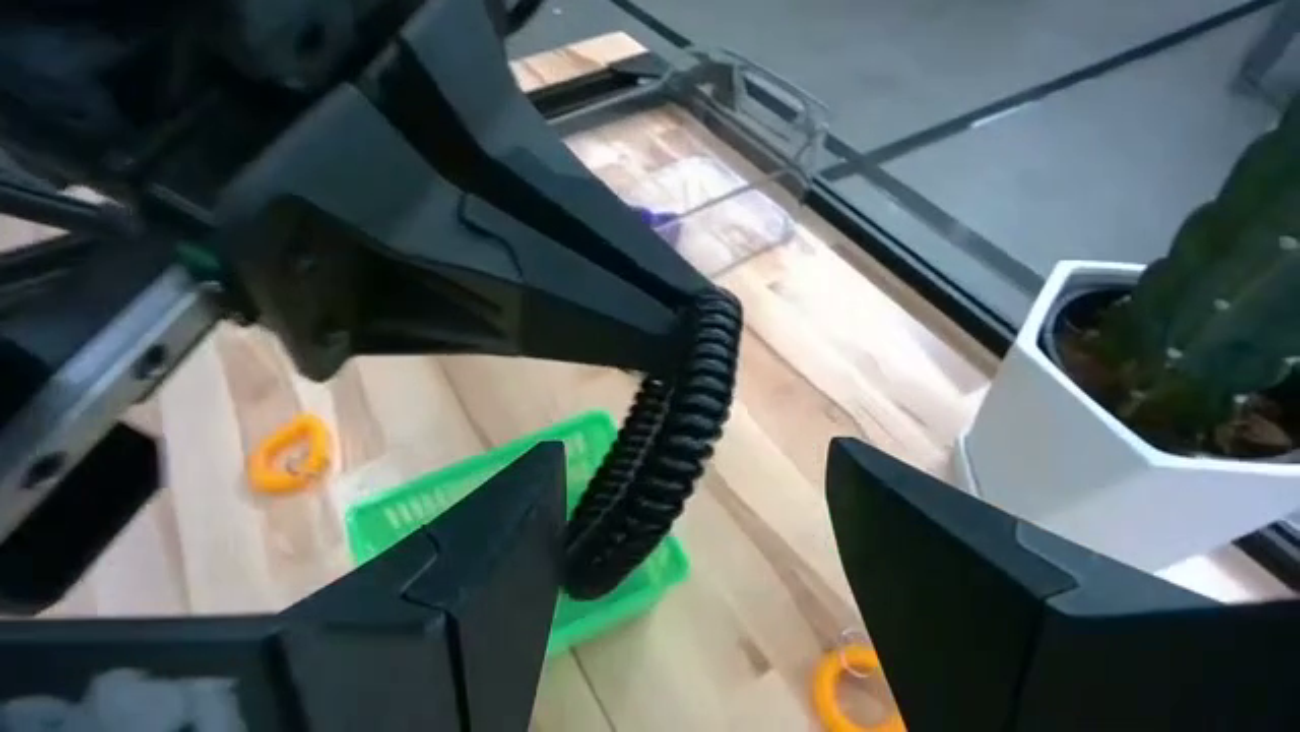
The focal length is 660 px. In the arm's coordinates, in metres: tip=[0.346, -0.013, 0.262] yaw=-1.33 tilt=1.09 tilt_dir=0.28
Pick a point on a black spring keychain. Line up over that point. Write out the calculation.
Black spring keychain: pixel (661, 436)
Spot straight below the gripper: (710, 473)
Error right in the picture ≈ -0.007 m
Error up in the picture ≈ 0.001 m
Picture right, in the arm's axes = (cos(yaw), sin(yaw)) = (cos(-1.33), sin(-1.33)) = (0.238, -0.971)
Picture up, in the arm's axes = (-sin(yaw), cos(yaw)) = (0.971, 0.238)
Move = error right × picture right + error up × picture up = -0.007 × (0.238, -0.971) + 0.001 × (0.971, 0.238) = (-0.001, 0.007) m
Goal = tip + move = (0.346, -0.013) + (-0.001, 0.007) = (0.345, -0.006) m
Distance to move = √((-0.001)² + 0.007²) = 0.007 m
Lined up before the move (within 0.02 m)? 0.007 < 0.02, so yes
